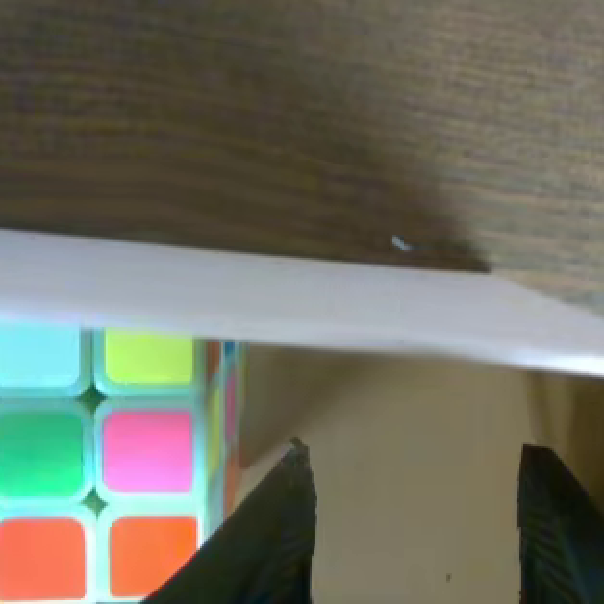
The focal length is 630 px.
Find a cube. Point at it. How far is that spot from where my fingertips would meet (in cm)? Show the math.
Where the fingertips would meet: pixel (397, 484), depth ≈ 9.5 cm
Cube: pixel (33, 431), depth ≈ 10.4 cm
Forward = object depth - fingertip depth = 10.4 - 9.5 = 0.9 cm
Right of the fingertips ≈ -6.1 cm
Down from the fingertips ≈ -0.5 cm
Straight-line distance = sqrt(forward^2 + right^2 + down^2) = sqrt(0.9^2 + (-6.1)^2 + (-0.5)^2) = 6.2 cm
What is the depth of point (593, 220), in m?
0.173
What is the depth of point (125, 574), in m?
0.108
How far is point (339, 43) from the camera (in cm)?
16.3
